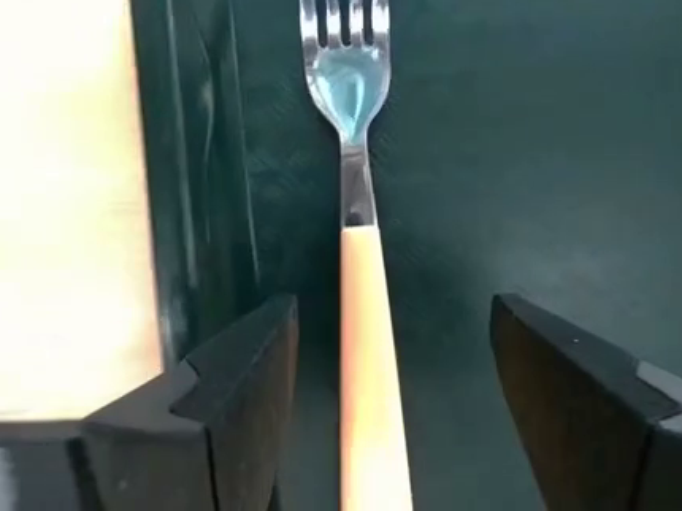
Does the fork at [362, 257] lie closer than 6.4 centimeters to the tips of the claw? Yes
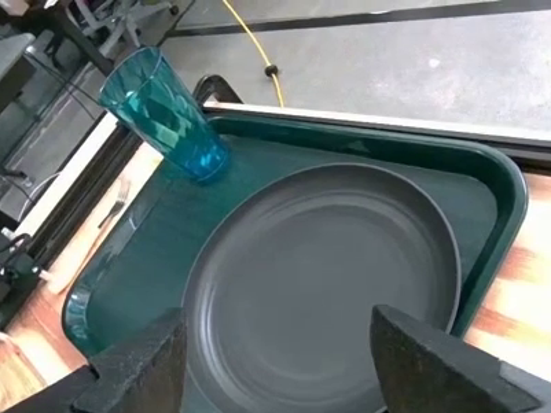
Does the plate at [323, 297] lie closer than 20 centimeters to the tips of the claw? No
